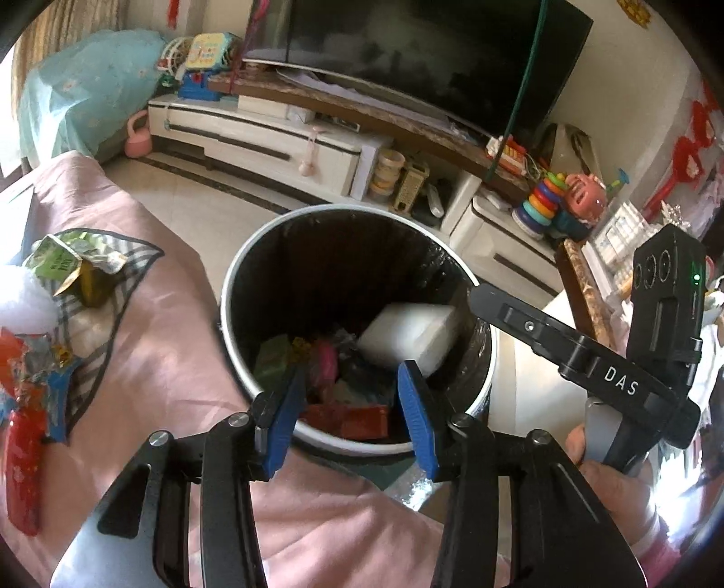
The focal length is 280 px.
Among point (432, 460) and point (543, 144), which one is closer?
point (432, 460)

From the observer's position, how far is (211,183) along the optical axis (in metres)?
1.014

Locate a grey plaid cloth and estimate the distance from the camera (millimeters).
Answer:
[122, 289], 159 millimeters

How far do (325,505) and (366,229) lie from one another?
220 millimetres

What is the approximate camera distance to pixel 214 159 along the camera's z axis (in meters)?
1.023

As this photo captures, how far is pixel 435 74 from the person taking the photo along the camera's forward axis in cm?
69.8

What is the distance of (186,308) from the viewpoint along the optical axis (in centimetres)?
17.3

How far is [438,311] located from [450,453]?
0.181 metres

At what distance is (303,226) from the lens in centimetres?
23.1

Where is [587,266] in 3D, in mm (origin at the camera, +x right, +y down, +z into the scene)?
(569, -72, 482)

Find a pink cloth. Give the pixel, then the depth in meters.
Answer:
(149,362), 0.140 meters

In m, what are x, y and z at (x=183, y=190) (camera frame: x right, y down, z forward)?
(-0.695, -0.445, 0.959)

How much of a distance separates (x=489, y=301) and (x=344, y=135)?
3.000ft

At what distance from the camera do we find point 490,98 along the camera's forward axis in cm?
68.0

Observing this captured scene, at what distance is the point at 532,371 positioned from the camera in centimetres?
60.7

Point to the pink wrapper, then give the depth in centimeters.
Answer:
(325,369), 26.2 centimeters

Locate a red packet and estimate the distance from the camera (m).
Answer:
(362, 419), 0.225 m

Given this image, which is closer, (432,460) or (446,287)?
(432,460)

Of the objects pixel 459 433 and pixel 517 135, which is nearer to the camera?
pixel 459 433

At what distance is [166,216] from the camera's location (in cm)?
86.2

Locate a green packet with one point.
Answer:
(273,356)

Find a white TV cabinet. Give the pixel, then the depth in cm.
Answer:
(254,141), 89.3 cm

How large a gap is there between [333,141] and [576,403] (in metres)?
0.994
